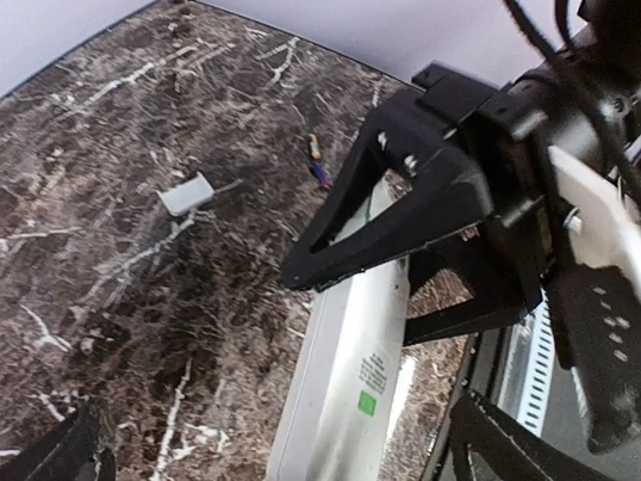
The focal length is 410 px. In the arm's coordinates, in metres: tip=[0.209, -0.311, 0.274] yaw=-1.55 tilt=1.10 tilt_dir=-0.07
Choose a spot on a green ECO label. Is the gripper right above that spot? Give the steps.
Green ECO label: pixel (368, 401)
Where the gripper would land: (270, 434)
Error right in the picture: about 0.037 m
Error up in the picture: about 0.012 m
Picture right, in the arm's axes = (cos(yaw), sin(yaw)) = (cos(-1.55), sin(-1.55)) = (0.021, -1.000)
Picture up, in the arm's axes = (-sin(yaw), cos(yaw)) = (1.000, 0.021)
Move = error right * picture right + error up * picture up = 0.037 * (0.021, -1.000) + 0.012 * (1.000, 0.021) = (0.013, -0.037) m
Target = tip + move = (0.209, -0.311) + (0.013, -0.037) = (0.222, -0.348) m
Length of the move = sqrt(0.013^2 + (-0.037)^2) = 0.039 m
Lined up (within 0.02 m)? 0.039 >= 0.02, so no
